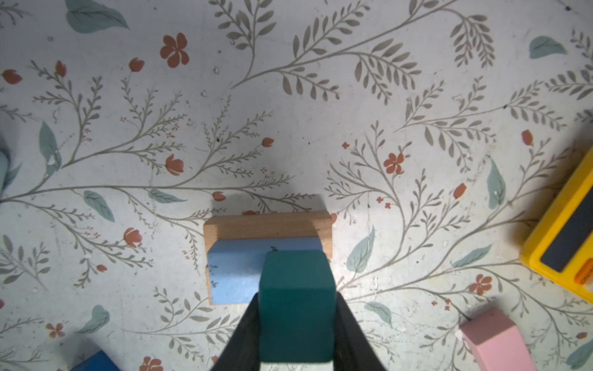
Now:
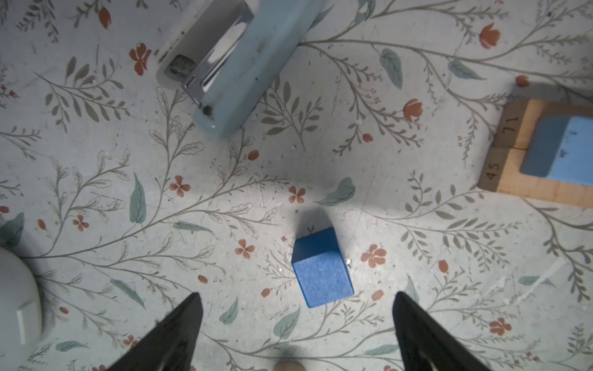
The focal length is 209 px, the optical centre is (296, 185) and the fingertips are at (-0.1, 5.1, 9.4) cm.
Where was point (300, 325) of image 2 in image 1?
out of view
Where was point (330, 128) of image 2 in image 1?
[64, 267]
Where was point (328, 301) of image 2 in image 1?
out of view
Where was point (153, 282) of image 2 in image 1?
out of view
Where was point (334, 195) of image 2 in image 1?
[91, 322]
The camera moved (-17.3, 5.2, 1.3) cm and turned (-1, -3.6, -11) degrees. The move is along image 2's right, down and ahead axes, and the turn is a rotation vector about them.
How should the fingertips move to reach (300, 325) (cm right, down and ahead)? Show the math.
Match in image 1: out of view, so can't triangulate
Depth by eye ≈ 16.3 cm
Right of the camera ≈ 0.3 cm
Down from the camera ≈ 10.2 cm
From the fingertips = (right, down, depth) − fingertips = (0.3, 10.2, 16.3) − (-0.1, 5.1, 9.4) = (0.4, 5.1, 6.9) cm
Would closing now pinch that exact spot? no
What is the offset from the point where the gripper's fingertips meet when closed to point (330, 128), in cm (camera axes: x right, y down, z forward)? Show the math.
Match in image 1: (64, 267)
Lens distortion: small
With the camera's turn undone = (64, 267) rotated by (1, 3.6, 11) degrees = (82, 216)
Disparity in x = 82 − 330 = -248 px
Pixels from centre = 82 − 296 = -214 px
Depth = (focal length × move right − pixels from centre × move ahead) ÷ disparity = (209 × (-17.3) − (-214) × 1.3) ÷ (-248) = (-3615.7 − (-278.2)) ÷ (-248) = -3337.5 ÷ (-248) = 13.5 cm
Right of the camera ≈ 2.2 cm
Down from the camera ≈ -3.4 cm
From the fingertips = (right, down, depth) − fingertips = (2.2, -3.4, 13.5) − (-0.1, 5.1, 9.4) = (2.3, -8.5, 4.1) cm
Would closing now pinch that exact spot? no
